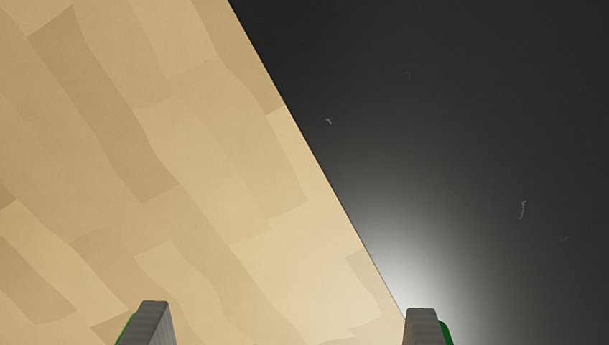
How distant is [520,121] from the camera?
147mm

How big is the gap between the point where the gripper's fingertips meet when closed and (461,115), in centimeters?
10.0

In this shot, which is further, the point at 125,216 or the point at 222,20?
the point at 125,216

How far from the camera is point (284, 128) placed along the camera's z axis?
14.6cm

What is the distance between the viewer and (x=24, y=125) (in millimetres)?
146

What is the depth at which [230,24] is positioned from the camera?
0.431 feet

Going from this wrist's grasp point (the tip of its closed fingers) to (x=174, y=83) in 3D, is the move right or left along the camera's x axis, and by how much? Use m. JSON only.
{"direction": "left", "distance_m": 0.041}

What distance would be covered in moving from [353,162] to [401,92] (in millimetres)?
31

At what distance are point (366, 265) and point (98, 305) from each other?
0.401 ft

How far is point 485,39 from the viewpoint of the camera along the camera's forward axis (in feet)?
0.441

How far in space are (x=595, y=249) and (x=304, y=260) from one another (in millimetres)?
124

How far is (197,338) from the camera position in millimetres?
191

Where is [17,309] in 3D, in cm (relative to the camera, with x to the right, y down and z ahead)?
(-13.0, 6.2, 18.3)

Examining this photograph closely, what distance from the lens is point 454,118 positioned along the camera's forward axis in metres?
0.146

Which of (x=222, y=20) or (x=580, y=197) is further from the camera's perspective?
(x=580, y=197)

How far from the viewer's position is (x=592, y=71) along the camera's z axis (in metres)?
0.139

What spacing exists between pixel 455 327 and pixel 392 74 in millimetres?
125

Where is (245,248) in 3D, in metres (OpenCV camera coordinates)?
(-0.025, 0.032, 0.169)

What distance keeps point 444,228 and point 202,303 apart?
112 millimetres

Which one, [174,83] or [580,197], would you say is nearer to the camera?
[174,83]

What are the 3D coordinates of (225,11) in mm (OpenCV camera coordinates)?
(-26, -52, 130)

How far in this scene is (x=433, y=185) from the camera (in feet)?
0.517

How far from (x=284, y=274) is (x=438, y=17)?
4.61 inches

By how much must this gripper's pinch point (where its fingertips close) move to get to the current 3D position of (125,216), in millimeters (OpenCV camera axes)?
(-68, -18, 72)
